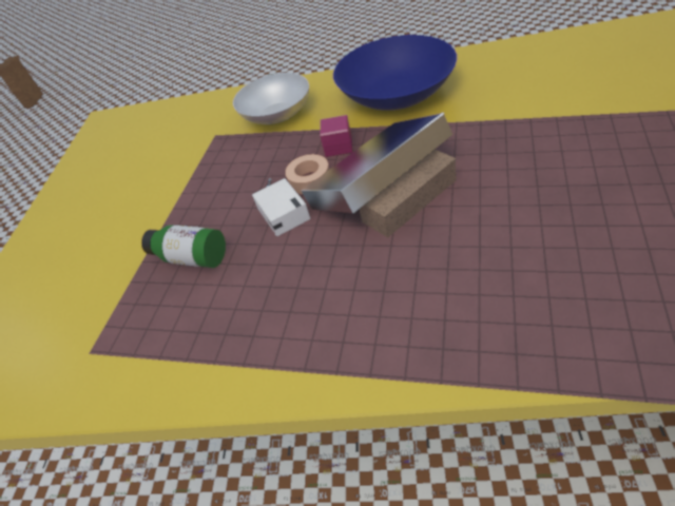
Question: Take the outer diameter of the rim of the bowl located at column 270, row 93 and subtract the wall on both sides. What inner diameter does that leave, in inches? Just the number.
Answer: 4

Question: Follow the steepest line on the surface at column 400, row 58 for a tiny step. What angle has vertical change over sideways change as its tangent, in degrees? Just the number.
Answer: 45

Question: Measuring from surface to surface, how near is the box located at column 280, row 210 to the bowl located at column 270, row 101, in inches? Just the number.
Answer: 5

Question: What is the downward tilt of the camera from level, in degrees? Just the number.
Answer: 47

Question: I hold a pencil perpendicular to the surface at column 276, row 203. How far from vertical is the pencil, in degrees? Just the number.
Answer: 0

